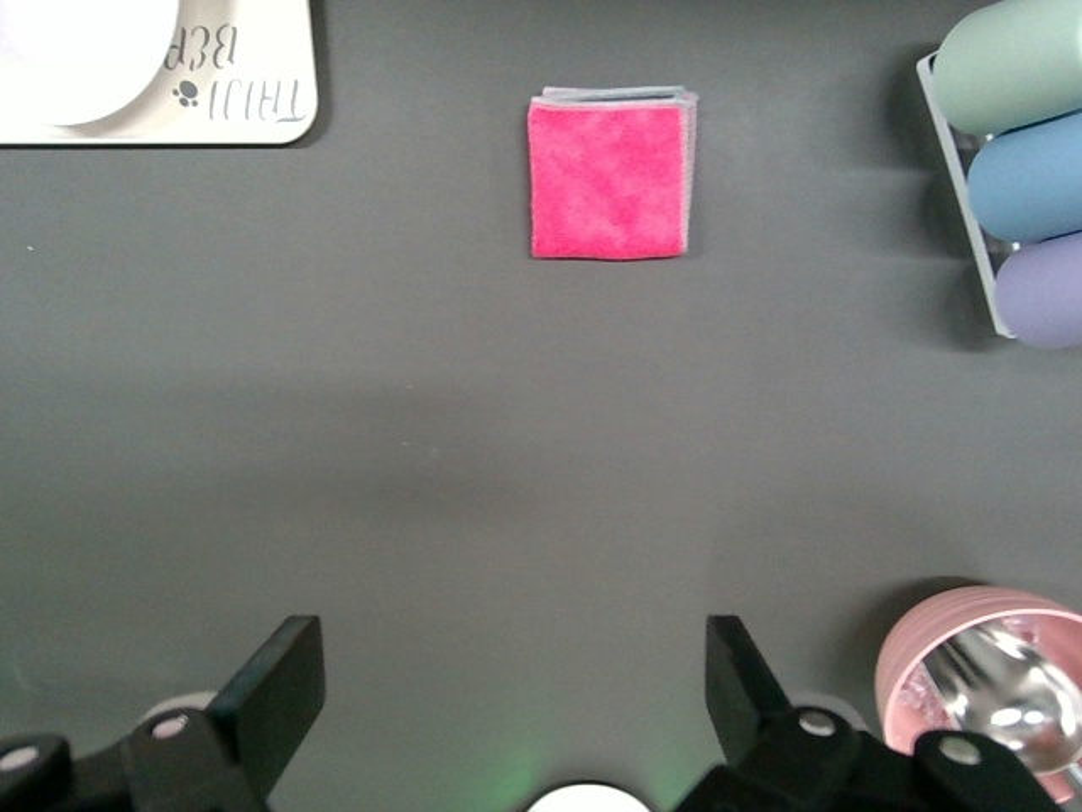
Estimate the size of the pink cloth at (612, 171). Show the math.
Physical size ≈ 12.5 cm
Edge pixels: (612, 90), (612, 259)
Size in pixels = 259 - 90 = 169 px
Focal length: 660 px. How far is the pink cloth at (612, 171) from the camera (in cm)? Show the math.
Distance = focal length * physical size / size in pixels = 660 * 12.5 / 169 = 48.8 cm
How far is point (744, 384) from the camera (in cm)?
55.0
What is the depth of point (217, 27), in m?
0.500
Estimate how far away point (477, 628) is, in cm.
63.3
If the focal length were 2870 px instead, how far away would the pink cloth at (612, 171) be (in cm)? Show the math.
Distance = focal length * physical size / size in pixels = 2870 * 12.5 / 169 = 212.3 cm
